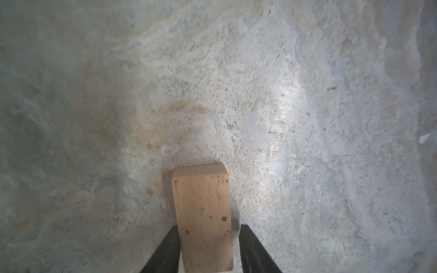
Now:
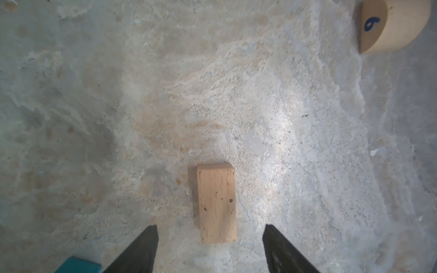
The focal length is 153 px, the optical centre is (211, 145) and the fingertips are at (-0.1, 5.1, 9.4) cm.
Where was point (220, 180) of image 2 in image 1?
[207, 191]
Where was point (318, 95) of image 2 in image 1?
[354, 55]
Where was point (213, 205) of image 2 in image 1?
[198, 226]
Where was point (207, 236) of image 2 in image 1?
[192, 266]
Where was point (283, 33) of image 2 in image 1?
out of view
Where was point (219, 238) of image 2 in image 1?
[209, 268]
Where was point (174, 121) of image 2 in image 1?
[135, 104]
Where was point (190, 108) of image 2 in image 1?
[157, 83]
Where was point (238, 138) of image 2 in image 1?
[233, 126]
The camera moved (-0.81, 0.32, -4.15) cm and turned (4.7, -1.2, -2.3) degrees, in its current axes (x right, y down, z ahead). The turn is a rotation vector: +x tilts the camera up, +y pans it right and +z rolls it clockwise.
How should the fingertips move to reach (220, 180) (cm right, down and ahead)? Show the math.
In image 1: (207, 191)
Lens distortion: small
Corrected for the turn = (207, 191) rotated by (-4.7, 1.2, 2.3) degrees = (208, 205)
Parallax in y = 205 - 180 = 25 px
Pixels from centre = 205 - 145 = 60 px
Depth = (focal length * move down - pixels from centre * move ahead) / parallax = (153 * 0.32 - 60 * (-4.15)) / 25 = (48.96 - (-249)) / 25 = 297.96 / 25 = 11.9 cm
Right of the camera ~ 0.7 cm
Down from the camera ~ 2.5 cm
From the fingertips = (right, down, depth) - fingertips = (0.7, 2.5, 11.9) - (-0.1, 5.1, 9.4) = (0.8, -2.6, 2.5) cm
Is that point where the fingertips would close? no
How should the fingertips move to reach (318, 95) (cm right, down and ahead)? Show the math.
In image 1: (354, 55)
Lens distortion: small
Corrected for the turn = (354, 55) rotated by (-4.7, 1.2, 2.3) degrees = (357, 75)
Parallax in x = 357 - 318 = 39 px
Pixels from centre = 357 - 211 = 146 px
Depth = (focal length * move right - pixels from centre * move ahead) / parallax = (153 * (-0.81) - 146 * (-4.15)) / 39 = (-123.93 - (-605.9)) / 39 = 481.97 / 39 = 12.4 cm
Right of the camera ~ 8.7 cm
Down from the camera ~ -3.8 cm
From the fingertips = (right, down, depth) - fingertips = (8.7, -3.8, 12.4) - (-0.1, 5.1, 9.4) = (8.8, -8.9, 3.0) cm
Is that point where the fingertips would close? no
